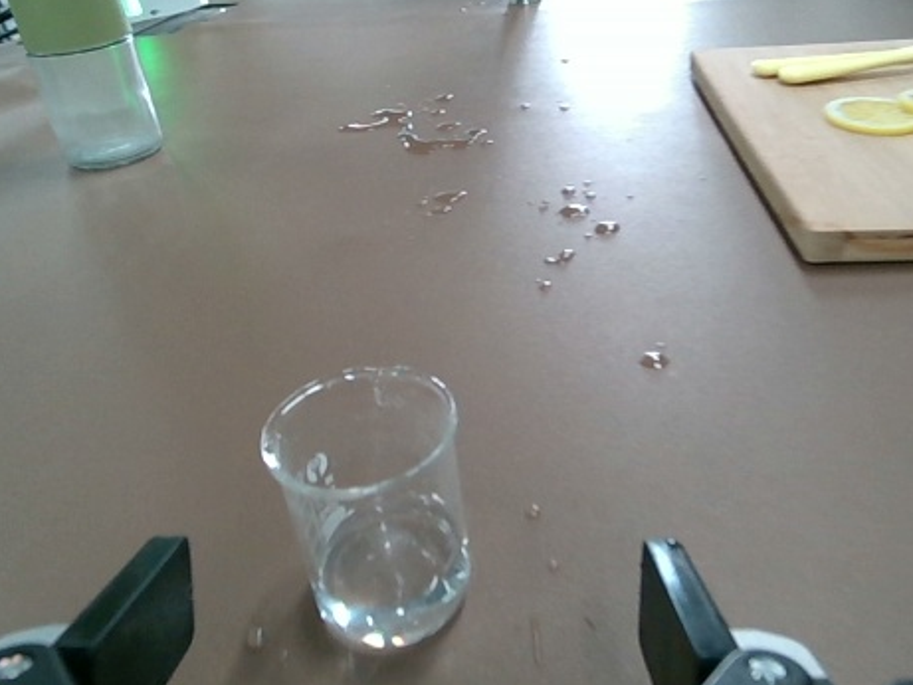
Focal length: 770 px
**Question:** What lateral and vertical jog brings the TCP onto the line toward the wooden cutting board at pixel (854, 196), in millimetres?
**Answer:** right: 196 / up: 75

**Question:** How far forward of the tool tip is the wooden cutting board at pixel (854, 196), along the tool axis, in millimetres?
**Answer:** 212

